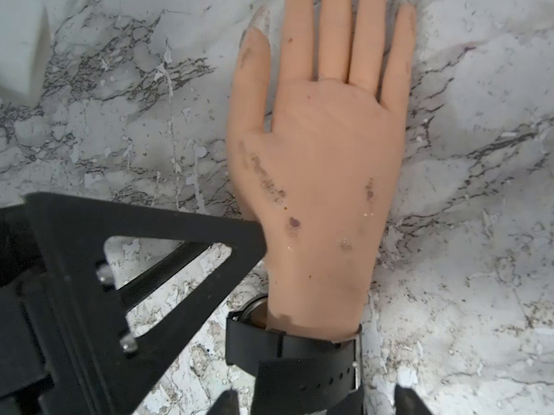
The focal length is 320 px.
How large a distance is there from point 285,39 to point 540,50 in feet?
0.41

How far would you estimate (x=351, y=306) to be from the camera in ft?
0.46

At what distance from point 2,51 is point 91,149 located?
0.16m

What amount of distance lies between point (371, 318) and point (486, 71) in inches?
5.23

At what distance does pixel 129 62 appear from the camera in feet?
0.79

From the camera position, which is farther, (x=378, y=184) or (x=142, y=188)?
(x=142, y=188)

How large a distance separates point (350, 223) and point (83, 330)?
4.13 inches

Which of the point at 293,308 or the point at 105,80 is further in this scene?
the point at 105,80

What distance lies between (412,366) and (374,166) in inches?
3.97

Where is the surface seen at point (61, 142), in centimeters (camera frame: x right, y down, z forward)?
(-16.3, -4.5, 26.3)

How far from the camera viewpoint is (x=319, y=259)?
0.456 ft

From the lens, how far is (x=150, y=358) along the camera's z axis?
4.16 inches

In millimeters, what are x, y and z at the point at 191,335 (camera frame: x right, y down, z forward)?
(-31, 44, 117)

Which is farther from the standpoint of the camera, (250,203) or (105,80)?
(105,80)

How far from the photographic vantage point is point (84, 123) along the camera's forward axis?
255 millimetres

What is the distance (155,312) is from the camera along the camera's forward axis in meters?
0.22

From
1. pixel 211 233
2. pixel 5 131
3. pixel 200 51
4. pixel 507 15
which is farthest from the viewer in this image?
pixel 5 131

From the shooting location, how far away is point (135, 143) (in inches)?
9.27

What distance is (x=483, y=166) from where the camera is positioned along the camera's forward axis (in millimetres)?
150

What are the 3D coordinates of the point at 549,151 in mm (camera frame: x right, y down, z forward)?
(130, -25, 140)

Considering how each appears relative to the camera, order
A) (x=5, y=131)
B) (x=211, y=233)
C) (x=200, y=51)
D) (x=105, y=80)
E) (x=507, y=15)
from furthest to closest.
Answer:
(x=5, y=131) > (x=105, y=80) > (x=200, y=51) > (x=507, y=15) > (x=211, y=233)

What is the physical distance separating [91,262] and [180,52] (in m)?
0.17

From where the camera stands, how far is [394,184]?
0.15 metres
